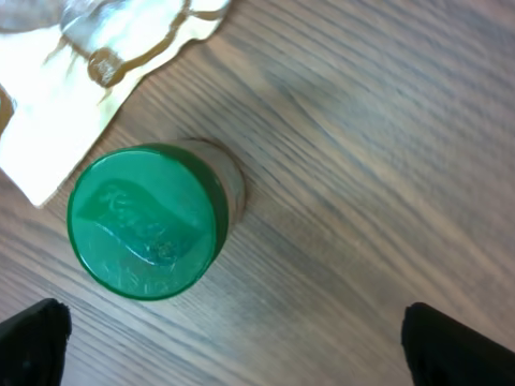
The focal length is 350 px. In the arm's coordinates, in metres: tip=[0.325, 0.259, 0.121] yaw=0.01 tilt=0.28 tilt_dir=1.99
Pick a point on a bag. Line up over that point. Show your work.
Bag: at (27, 68)
Going straight down, the gripper lands at: (267, 212)
Gap right in the image ≈ -0.134 m
Gap up in the image ≈ 0.085 m
Image right, in the arm's axes = (cos(yaw), sin(yaw)) = (cos(0.01), sin(0.01)) = (1.000, 0.010)
Image up, in the arm's axes = (-sin(yaw), cos(yaw)) = (-0.010, 1.000)
Move = gap right * image right + gap up * image up = -0.134 * (1.000, 0.010) + 0.085 * (-0.010, 1.000) = (-0.135, 0.084) m
New position = tip + move = (0.325, 0.259) + (-0.135, 0.084) = (0.190, 0.343) m
Length of the move = sqrt((-0.135)^2 + 0.084^2) = 0.159 m
Lined up to begin with (within 0.02 m)? 0.159 >= 0.02, so no
